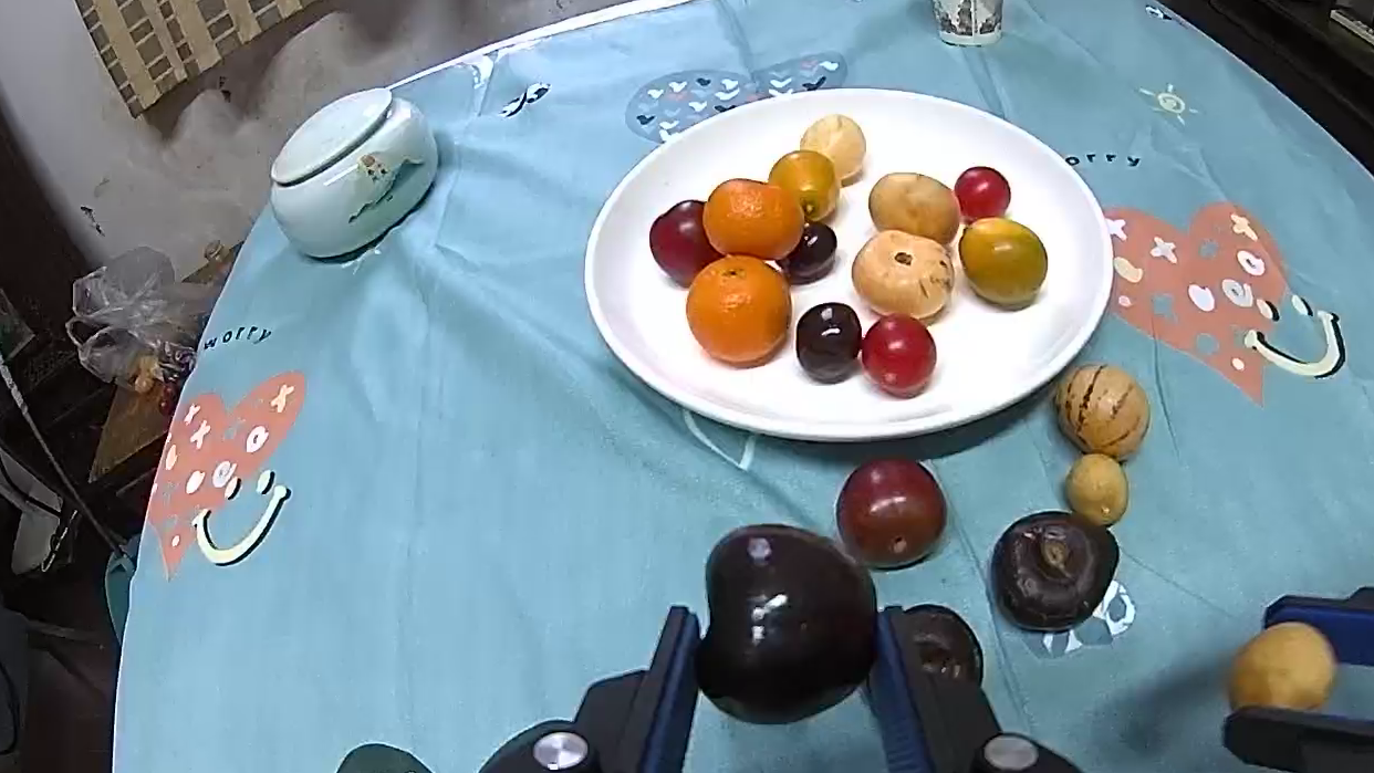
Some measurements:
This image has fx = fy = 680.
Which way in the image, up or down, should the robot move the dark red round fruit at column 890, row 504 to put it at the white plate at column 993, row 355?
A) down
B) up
B
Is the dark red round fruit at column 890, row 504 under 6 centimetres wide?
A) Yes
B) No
A
